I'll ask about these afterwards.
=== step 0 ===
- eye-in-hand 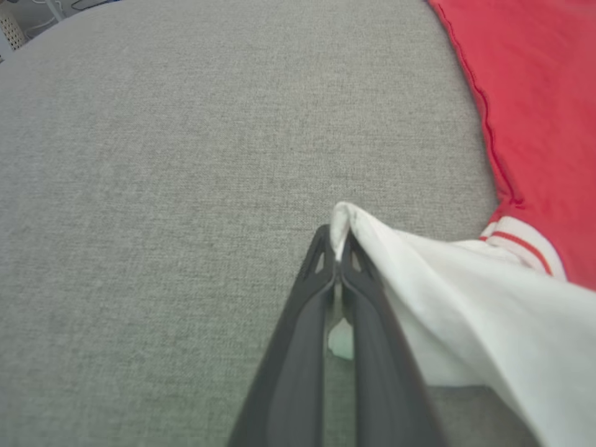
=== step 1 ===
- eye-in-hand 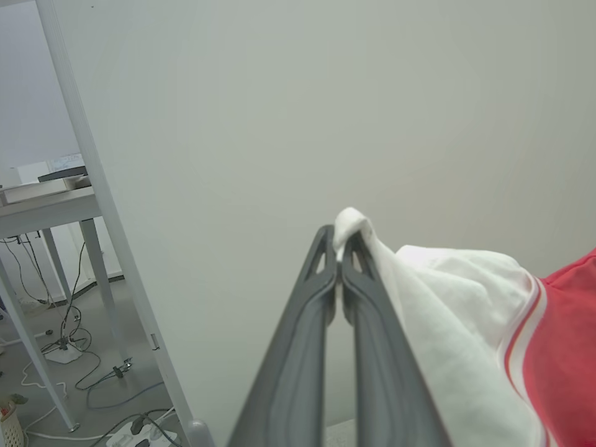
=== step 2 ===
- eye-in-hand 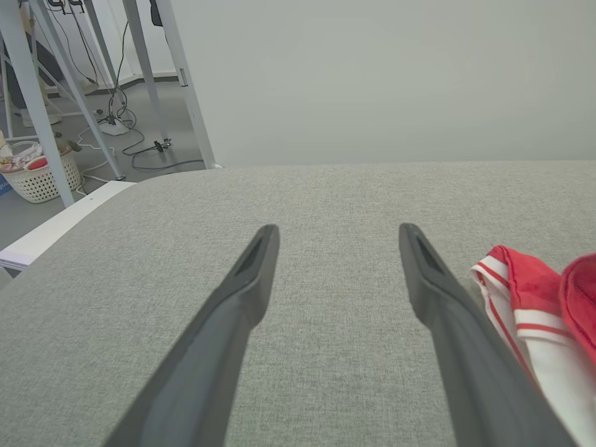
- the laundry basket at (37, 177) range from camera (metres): 1.164
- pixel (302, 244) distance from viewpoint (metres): 0.282
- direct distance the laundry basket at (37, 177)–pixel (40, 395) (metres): 1.274
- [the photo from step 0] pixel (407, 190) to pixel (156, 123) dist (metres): 0.144
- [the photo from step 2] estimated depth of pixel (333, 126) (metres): 0.625
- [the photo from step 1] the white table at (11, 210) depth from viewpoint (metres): 0.669
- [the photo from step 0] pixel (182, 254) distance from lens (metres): 0.133
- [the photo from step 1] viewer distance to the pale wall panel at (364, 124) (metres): 0.513
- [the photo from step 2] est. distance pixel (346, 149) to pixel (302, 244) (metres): 0.426
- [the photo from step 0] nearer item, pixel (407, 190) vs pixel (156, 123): pixel (407, 190)
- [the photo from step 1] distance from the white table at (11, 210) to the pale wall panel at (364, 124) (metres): 0.753
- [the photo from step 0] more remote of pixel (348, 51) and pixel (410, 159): pixel (348, 51)
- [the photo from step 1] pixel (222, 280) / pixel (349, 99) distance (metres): 0.402
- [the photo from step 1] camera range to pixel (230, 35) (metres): 0.478
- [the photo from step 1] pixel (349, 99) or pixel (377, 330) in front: pixel (377, 330)
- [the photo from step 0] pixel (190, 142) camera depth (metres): 0.166
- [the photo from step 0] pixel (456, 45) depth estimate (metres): 0.191
